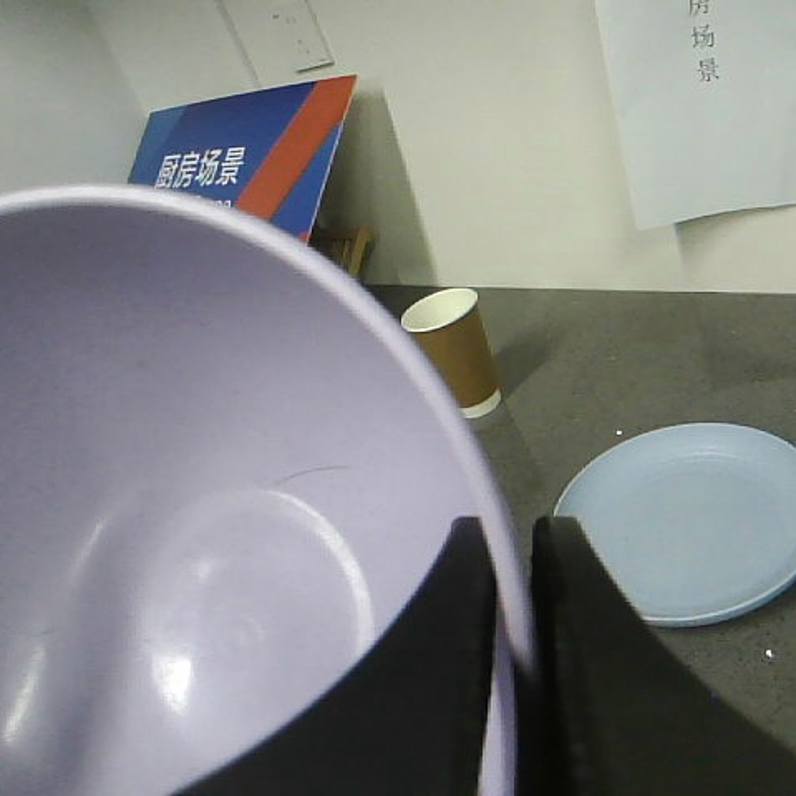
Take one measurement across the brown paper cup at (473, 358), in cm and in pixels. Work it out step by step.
Actual size ≈ 14.2 cm
Opposite edges: (429, 295), (500, 397)
Size in the image = √((500 − 429)² + (397 − 295)²) = 124 px
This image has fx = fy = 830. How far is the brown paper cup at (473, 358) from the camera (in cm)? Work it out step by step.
Distance from the camera = focal length × actual size ÷ size in the image = 830 × 14.2 ÷ 124 = 95.0 cm
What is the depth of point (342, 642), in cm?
16.3
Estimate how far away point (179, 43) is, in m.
1.305
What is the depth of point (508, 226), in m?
1.146
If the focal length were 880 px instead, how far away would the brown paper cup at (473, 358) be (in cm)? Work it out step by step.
Distance from the camera = focal length × actual size ÷ size in the image = 880 × 14.2 ÷ 124 = 100.8 cm
